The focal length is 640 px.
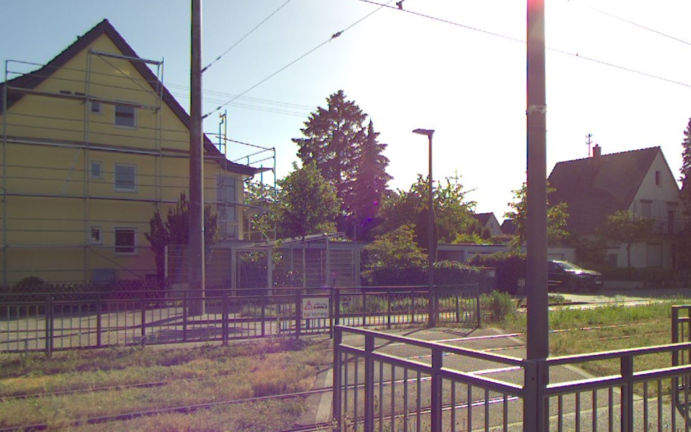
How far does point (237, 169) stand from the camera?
31.8m

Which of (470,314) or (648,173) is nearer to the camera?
(470,314)

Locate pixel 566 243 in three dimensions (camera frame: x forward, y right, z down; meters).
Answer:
(41.31, 14.22, 1.74)

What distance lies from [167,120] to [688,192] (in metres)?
36.6

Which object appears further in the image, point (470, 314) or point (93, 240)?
point (93, 240)

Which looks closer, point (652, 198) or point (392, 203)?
point (652, 198)

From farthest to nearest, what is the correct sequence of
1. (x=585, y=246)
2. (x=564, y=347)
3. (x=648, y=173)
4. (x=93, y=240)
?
(x=648, y=173)
(x=585, y=246)
(x=93, y=240)
(x=564, y=347)

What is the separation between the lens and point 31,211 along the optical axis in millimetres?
27034

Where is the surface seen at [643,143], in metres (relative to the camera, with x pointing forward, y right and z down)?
(47.24, 21.69, -5.00)

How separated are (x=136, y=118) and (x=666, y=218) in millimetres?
35835

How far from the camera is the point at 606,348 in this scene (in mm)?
10608

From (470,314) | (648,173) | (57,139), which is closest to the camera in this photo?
(470,314)

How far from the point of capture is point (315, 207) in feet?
71.6

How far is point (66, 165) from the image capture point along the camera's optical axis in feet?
91.4

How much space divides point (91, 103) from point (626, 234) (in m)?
31.0

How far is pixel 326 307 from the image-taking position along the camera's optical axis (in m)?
12.5

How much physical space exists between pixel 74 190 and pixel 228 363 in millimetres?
21173

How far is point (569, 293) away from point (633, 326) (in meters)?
16.6

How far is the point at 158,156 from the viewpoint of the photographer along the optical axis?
29909 mm

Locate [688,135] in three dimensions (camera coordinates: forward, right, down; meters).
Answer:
(46.59, 24.61, -5.54)

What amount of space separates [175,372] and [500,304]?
9837 millimetres

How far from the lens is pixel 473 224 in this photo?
45.6m

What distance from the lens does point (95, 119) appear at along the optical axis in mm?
28604
